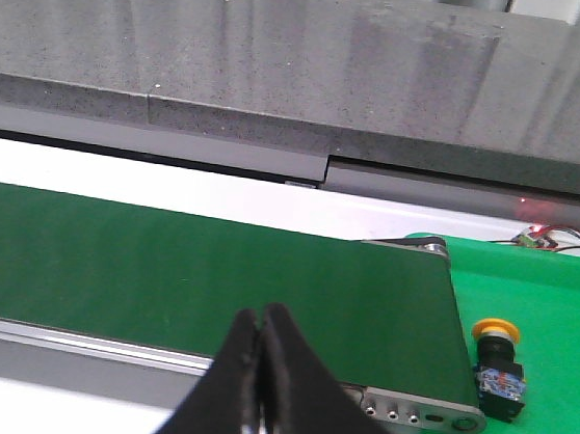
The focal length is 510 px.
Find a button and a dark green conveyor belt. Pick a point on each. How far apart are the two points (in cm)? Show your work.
Button: pixel (497, 359), depth ≈ 41.4 cm
Dark green conveyor belt: pixel (186, 271), depth ≈ 40.9 cm
Gap across the image ≈ 25.9 cm
Depth gap = 41.4 - 40.9 = 0.5 cm
Total distance = √(gap across the image² + depth gap²) = √(25.9² + 0.5²) = 25.9 cm
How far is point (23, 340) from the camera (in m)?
0.36
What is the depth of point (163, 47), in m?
0.71
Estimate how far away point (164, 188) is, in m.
0.61
